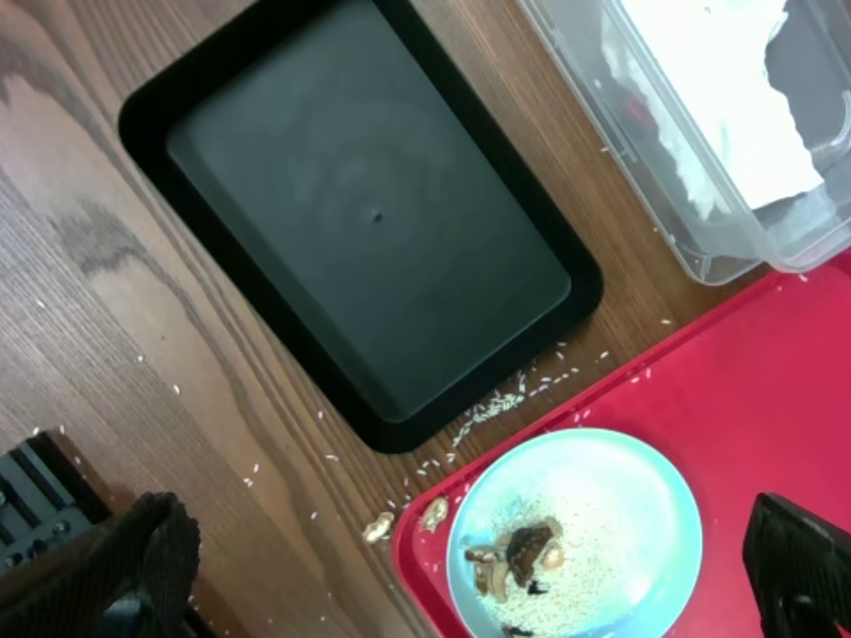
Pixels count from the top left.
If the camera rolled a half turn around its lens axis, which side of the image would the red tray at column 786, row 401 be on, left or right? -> left
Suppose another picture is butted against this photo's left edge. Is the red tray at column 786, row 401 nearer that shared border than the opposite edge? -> no
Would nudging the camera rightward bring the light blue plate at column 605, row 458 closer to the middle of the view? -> yes
